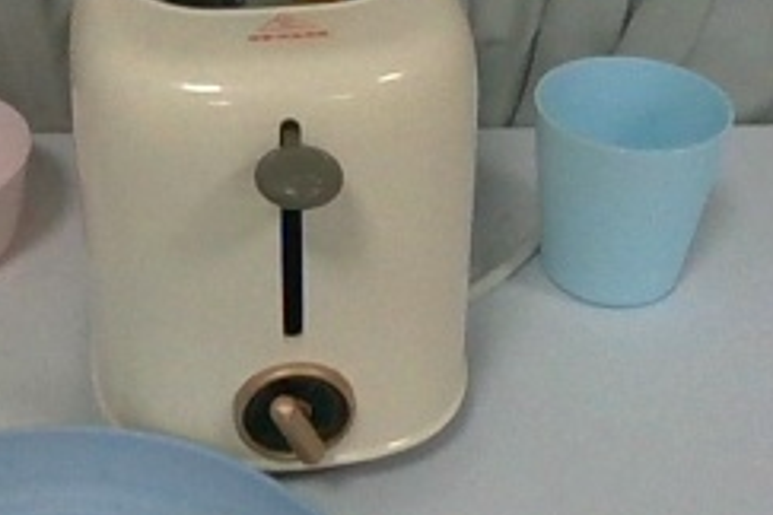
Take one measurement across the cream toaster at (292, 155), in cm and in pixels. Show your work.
Real span ≈ 12.2 cm
Opposite edges: (77, 155), (472, 155)
Span in the image = 472 - 77 = 395 px
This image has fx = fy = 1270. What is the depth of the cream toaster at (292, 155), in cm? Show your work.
Distance = focal length × real span / span in the image = 1270 × 12.2 / 395 = 39.2 cm
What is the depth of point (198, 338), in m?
0.403
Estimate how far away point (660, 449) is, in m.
0.452
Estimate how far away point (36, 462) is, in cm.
42.2
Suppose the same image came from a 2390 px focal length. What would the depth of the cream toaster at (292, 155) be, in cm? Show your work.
Distance = focal length × real span / span in the image = 2390 × 12.2 / 395 = 73.8 cm
